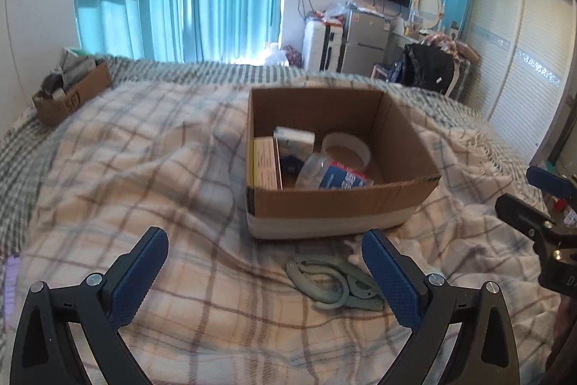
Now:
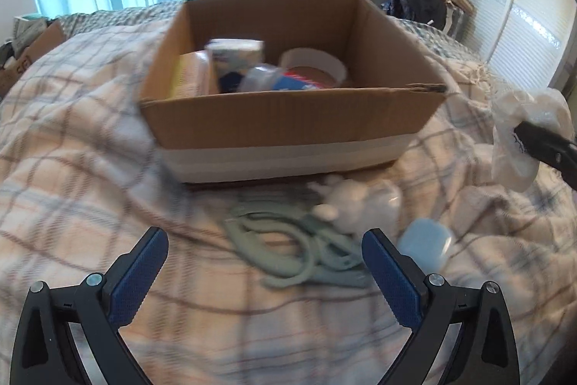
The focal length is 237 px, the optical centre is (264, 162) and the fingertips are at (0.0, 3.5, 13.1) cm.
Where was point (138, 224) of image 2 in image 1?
[224, 267]
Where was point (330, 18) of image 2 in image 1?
[360, 110]
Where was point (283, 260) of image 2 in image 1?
[326, 292]
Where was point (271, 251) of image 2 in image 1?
[319, 286]
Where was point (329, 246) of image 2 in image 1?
[357, 283]
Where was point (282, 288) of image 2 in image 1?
[326, 310]
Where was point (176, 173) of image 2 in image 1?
[254, 232]
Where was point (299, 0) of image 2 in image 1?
[336, 94]
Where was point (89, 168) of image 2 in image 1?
[181, 222]
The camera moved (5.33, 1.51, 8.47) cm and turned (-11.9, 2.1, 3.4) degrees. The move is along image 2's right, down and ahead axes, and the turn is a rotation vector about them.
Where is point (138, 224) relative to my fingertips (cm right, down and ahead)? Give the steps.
Same point in image 1: (224, 267)
Lens distortion: too large to triangulate
Depth by eye ≈ 15.9 cm
Right of the camera ≈ -9.7 cm
Down from the camera ≈ 4.8 cm
Offset = (right, down, depth) - fingertips = (-9.7, 4.8, 15.9) - (0.0, 3.5, 13.1) = (-9.7, 1.3, 2.8) cm
Between the fingers? no
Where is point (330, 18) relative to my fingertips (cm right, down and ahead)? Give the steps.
Same point in image 1: (360, 110)
Lens distortion: too large to triangulate
Depth by eye ≈ 24.9 cm
Right of the camera ≈ 8.3 cm
Down from the camera ≈ -18.2 cm
Offset = (right, down, depth) - fingertips = (8.3, -18.2, 24.9) - (0.0, 3.5, 13.1) = (8.3, -21.7, 11.8) cm
Between the fingers? no
